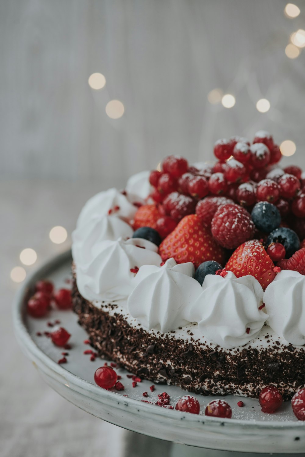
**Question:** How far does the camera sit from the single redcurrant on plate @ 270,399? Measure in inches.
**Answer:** roughly 10.4 in

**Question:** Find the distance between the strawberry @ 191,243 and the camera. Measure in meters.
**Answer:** roughly 0.302 m

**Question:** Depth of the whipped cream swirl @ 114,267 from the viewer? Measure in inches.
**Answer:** roughly 11.9 in

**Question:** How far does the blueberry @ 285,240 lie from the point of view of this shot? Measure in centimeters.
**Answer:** roughly 29.3 cm

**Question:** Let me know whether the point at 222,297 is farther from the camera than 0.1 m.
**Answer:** yes

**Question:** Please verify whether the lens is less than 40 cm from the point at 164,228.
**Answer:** yes

